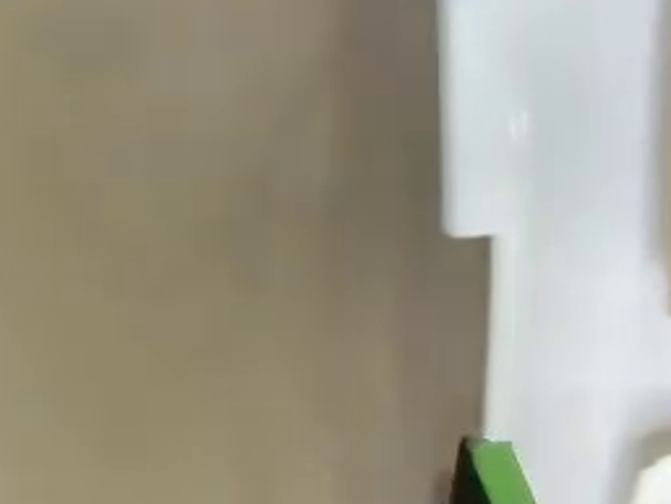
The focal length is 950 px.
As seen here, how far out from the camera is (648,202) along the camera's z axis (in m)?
0.302

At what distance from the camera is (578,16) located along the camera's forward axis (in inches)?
11.26

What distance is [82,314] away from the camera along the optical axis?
33.0 cm

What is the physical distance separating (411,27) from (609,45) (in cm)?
6.4

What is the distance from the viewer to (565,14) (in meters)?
0.286

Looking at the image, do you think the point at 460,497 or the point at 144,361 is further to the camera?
the point at 144,361

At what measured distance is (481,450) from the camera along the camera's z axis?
13.2 cm

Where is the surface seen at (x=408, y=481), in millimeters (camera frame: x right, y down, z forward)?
(28, 84, 341)

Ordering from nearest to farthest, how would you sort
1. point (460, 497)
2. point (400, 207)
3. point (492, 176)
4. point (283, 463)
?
1. point (460, 497)
2. point (492, 176)
3. point (400, 207)
4. point (283, 463)

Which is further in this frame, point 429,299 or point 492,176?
point 429,299

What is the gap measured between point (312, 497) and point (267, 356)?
0.059 meters

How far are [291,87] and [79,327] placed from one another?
0.115 meters

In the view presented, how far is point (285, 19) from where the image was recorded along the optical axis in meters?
0.298

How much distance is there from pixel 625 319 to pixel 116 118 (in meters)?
0.185

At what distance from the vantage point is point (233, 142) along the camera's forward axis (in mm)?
310

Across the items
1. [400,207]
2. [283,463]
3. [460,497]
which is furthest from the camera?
[283,463]

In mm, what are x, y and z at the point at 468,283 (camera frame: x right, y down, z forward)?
(45, 11, 319)

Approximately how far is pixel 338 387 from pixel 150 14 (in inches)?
5.65

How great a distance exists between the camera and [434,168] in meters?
0.309

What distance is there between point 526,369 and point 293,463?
0.091 meters

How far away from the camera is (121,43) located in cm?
30.2

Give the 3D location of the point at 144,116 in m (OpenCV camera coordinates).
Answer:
(-0.063, -0.045, 0.308)
